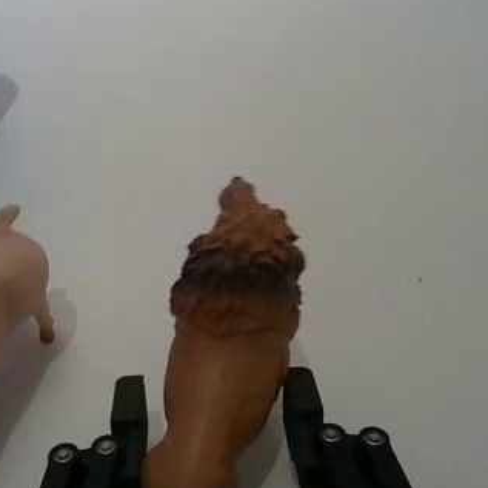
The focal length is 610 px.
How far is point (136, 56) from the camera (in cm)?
29.4
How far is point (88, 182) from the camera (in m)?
0.244
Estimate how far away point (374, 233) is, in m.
0.230
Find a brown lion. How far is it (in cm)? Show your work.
Position in the image: (227, 339)
Opposite edges: (172, 346), (289, 364)
Apparent span = √((289 − 172)² + (364 − 346)²) = 118 px
Physical span ≈ 3.0 cm
Distance = focal length × physical span / apparent span = 610 × 3.0 / 118 = 15.5 cm
